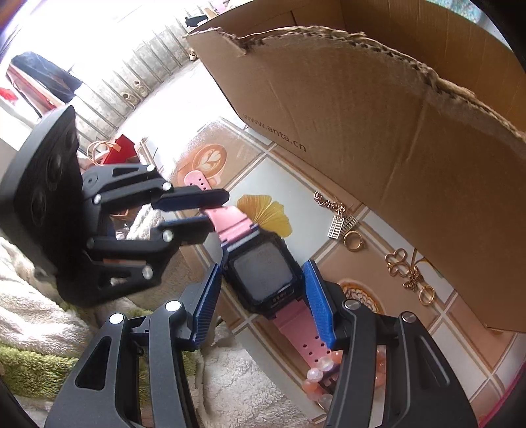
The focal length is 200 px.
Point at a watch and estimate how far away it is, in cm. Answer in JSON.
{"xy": [260, 268], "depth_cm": 12.9}
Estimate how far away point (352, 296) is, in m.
0.13
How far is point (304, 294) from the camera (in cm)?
13.1
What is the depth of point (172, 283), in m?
0.23
